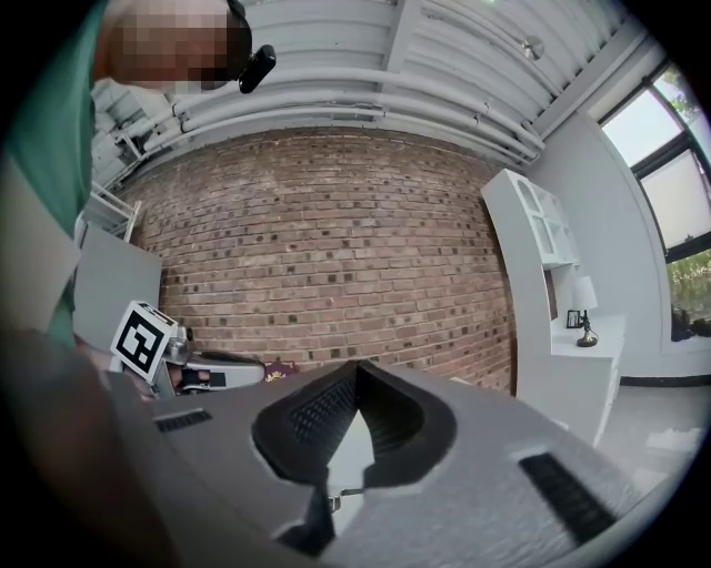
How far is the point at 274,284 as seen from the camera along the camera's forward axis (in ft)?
2.50

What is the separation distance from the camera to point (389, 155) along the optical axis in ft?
3.40

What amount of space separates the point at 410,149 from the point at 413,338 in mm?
1359

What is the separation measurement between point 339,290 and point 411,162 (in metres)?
1.06

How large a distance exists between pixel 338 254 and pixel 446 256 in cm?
62.1

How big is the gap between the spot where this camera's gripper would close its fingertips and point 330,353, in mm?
700

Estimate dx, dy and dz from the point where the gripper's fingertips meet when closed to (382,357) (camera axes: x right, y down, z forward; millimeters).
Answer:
(125, 326, 648)

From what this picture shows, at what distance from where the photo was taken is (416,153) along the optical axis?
3.555 feet

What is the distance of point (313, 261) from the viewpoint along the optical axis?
811 millimetres

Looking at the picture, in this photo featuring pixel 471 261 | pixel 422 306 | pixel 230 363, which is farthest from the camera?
pixel 471 261

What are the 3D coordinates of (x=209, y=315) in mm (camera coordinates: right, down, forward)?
(-764, 189, 685)

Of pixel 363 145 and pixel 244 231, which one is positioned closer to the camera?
pixel 244 231

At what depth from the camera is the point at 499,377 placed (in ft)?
2.63

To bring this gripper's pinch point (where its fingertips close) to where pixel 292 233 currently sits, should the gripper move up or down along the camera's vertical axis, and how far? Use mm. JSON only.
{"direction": "up", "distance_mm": 291}

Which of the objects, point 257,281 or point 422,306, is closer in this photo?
point 257,281

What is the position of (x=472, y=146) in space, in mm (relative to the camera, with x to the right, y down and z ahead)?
(1173, -1354, 1244)

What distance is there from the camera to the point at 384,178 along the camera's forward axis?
980mm

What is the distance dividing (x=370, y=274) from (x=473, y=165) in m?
1.46

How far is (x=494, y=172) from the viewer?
3.987 feet

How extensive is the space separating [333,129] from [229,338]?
1577 millimetres

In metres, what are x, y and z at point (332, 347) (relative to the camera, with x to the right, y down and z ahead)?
(-0.117, 0.320, 0.738)

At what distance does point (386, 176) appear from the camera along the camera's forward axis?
983 millimetres

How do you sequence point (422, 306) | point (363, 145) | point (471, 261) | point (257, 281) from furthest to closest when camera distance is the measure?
point (363, 145) → point (471, 261) → point (422, 306) → point (257, 281)

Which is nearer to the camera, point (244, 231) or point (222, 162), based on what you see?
point (244, 231)

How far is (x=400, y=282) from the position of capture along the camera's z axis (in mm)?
845

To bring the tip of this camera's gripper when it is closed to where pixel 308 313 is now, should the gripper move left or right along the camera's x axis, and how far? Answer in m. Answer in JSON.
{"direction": "left", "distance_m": 0.225}

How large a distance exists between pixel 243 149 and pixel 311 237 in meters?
0.98
